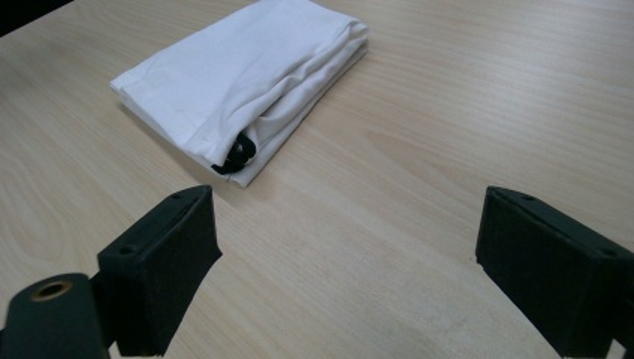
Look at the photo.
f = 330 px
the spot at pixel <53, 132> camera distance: 29 cm.
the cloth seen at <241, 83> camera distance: 24 cm.
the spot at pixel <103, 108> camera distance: 30 cm.
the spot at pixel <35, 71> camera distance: 37 cm.
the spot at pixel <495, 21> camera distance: 29 cm.
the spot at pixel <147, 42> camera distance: 37 cm.
